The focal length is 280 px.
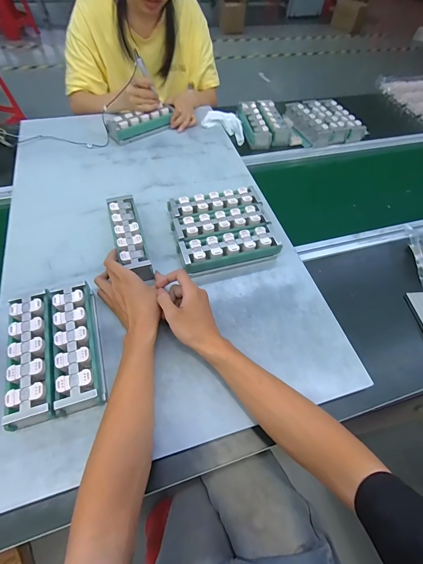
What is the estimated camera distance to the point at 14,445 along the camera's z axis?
1.222 ft

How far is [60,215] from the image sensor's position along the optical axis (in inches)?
24.24

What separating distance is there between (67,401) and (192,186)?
20.44 inches

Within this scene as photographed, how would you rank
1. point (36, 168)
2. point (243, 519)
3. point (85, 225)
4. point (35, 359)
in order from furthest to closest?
1. point (36, 168)
2. point (85, 225)
3. point (243, 519)
4. point (35, 359)

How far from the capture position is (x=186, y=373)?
1.414 ft

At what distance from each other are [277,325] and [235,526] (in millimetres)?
329

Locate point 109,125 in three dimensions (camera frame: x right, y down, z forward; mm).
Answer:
(-276, -422, 754)

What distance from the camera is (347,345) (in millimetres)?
477

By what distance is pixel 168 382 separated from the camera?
420 millimetres

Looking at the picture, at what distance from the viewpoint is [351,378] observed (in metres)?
0.445

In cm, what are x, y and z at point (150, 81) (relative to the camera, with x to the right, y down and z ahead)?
(-16.0, -52.8, 73.5)

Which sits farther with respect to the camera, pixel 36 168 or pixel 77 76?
pixel 77 76

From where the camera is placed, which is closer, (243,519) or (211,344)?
(211,344)

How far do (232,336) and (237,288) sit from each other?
9.6 cm

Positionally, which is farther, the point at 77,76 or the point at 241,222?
the point at 77,76

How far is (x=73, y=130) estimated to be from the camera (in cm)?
78.3

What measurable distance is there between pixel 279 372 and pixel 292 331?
0.257ft

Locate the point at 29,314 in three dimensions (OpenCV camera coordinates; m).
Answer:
(-0.275, 0.050, 0.422)

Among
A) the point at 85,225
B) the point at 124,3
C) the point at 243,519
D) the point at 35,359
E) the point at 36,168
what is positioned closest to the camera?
the point at 35,359

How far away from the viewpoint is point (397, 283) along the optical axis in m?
0.579

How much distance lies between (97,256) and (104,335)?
0.177 meters

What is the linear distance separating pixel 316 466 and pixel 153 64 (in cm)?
114.3

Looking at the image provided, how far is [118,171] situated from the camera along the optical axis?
0.703m
